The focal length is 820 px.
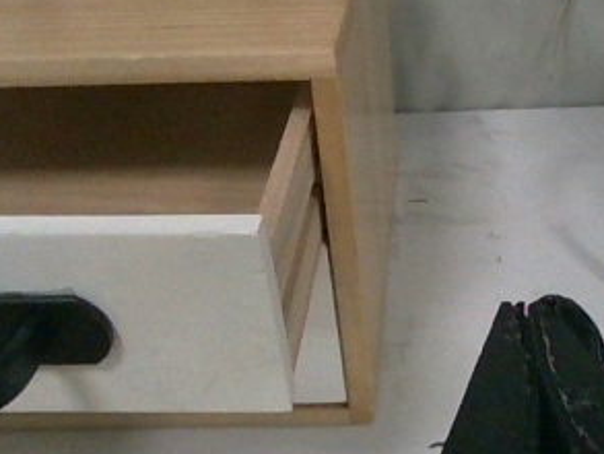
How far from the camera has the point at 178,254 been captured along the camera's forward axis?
25.6 centimetres

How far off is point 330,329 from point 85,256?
15.9 centimetres

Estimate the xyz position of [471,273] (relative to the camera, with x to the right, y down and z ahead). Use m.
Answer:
(0.107, 0.029, 0.517)

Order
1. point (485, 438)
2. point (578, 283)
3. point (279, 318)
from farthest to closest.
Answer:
point (578, 283) > point (279, 318) > point (485, 438)

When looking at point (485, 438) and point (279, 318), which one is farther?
point (279, 318)

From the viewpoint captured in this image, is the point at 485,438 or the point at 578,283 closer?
the point at 485,438

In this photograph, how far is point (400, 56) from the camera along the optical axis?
2.113ft

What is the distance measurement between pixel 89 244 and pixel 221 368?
0.198 ft

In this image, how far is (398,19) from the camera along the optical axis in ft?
2.039

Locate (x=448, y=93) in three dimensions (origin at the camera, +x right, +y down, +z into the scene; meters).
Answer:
(0.121, -0.109, 0.664)

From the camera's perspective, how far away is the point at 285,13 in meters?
0.343

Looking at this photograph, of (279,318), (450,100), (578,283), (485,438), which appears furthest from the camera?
(450,100)

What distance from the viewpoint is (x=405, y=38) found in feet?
2.072

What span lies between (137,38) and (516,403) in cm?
28.6

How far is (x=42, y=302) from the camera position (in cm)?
26.7

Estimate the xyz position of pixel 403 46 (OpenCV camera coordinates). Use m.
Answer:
(0.080, -0.143, 0.638)

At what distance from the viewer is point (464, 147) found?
62.9 centimetres

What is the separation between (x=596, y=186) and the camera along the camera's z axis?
568 millimetres

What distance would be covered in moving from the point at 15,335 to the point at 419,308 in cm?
28.1

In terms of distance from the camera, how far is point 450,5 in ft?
1.996

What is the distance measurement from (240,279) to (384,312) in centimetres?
23.7

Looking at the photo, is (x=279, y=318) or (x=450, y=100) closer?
(x=279, y=318)
